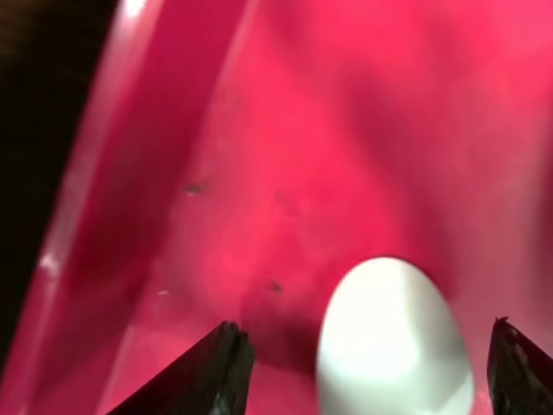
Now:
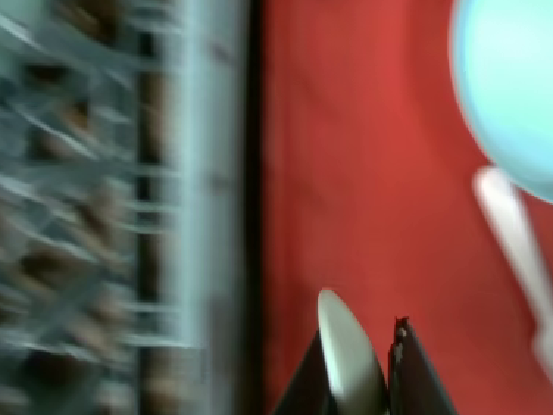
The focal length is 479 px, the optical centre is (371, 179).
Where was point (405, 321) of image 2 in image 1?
on the gripper
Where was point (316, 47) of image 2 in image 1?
out of view
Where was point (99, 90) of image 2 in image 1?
out of view
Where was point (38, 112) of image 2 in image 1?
out of view
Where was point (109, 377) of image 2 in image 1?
out of view
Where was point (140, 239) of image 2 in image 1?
out of view
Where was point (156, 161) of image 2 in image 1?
out of view
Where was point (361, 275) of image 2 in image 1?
out of view
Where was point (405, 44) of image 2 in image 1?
out of view
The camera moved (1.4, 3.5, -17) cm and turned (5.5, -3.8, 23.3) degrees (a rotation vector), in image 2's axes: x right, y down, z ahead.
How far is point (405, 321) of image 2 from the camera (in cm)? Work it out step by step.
In image 1: it moves with the camera, so can't triangulate
Depth ≈ 28.2 cm
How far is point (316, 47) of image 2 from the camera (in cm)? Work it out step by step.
In image 1: out of view, so can't triangulate
Depth ≈ 25.8 cm
